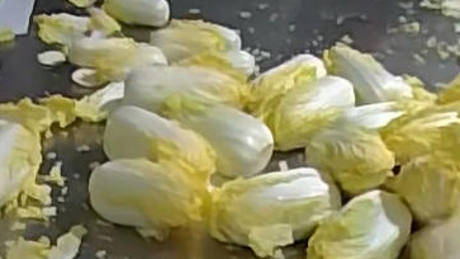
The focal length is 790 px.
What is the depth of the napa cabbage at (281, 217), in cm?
86.9
